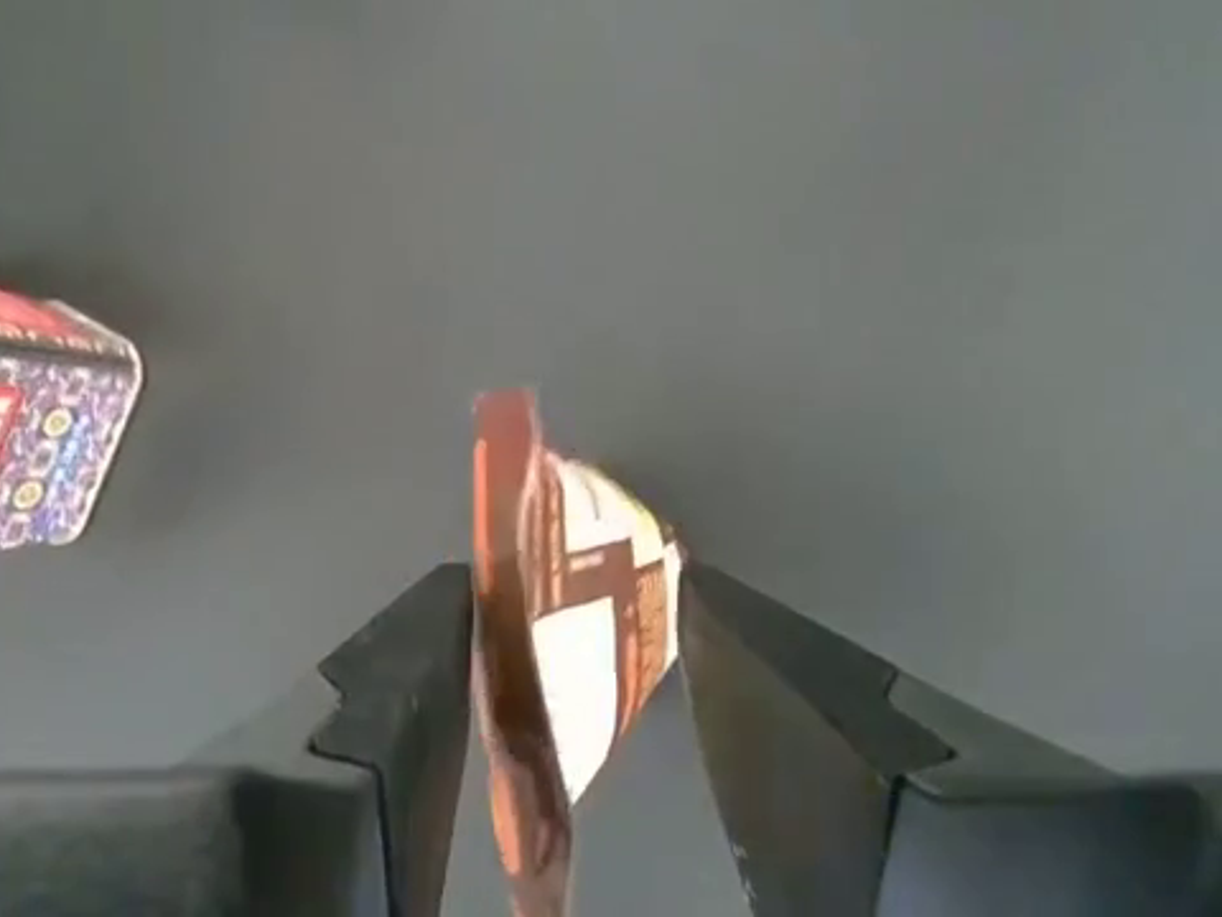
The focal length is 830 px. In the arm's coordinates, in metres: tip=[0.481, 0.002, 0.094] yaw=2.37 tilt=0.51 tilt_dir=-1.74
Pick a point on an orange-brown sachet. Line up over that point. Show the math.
Orange-brown sachet: at (576, 551)
Spot straight below the gripper: (591, 593)
Error right in the image ~ -0.004 m
Error up in the image ~ 0.006 m
Image right, in the arm's axes = (cos(yaw), sin(yaw)) = (cos(2.37), sin(2.37)) = (-0.717, 0.697)
Image up, in the arm's axes = (-sin(yaw), cos(yaw)) = (-0.697, -0.717)
Move = error right * image right + error up * image up = -0.004 * (-0.717, 0.697) + 0.006 * (-0.697, -0.717) = (-0.001, -0.007) m
Goal = tip + move = (0.481, 0.002) + (-0.001, -0.007) = (0.480, -0.005) m
Distance to move = sqrt((-0.001)**2 + (-0.007)**2) = 0.007 m
Already lined up (within 0.02 m)? 0.007 < 0.02, so yes
